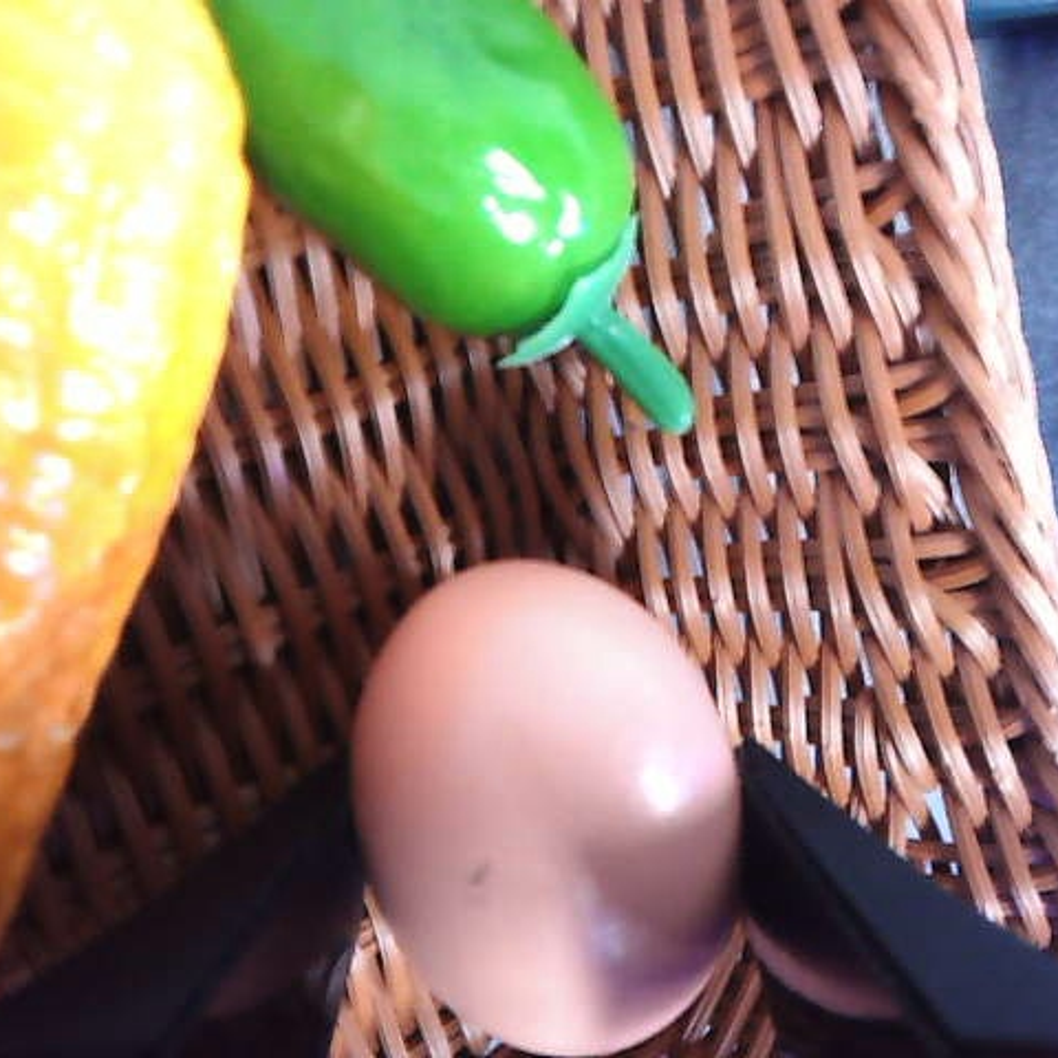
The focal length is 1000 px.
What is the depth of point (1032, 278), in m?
0.213
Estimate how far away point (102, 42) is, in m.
0.075
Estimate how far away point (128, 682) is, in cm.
11.9
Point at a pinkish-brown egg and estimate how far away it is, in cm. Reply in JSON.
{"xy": [552, 805], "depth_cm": 8.8}
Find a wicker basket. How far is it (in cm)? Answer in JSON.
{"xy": [845, 488], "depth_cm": 12.2}
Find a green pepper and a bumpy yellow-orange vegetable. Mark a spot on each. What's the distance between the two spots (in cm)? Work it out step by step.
Green pepper: pixel (437, 142), depth ≈ 9.4 cm
Bumpy yellow-orange vegetable: pixel (12, 441), depth ≈ 7.4 cm
Gap across the image ≈ 4.1 cm
Depth gap = 9.4 - 7.4 = 2.0 cm
Total distance = √(gap across the image² + depth gap²) = √(4.1² + 2.0²) = 4.6 cm
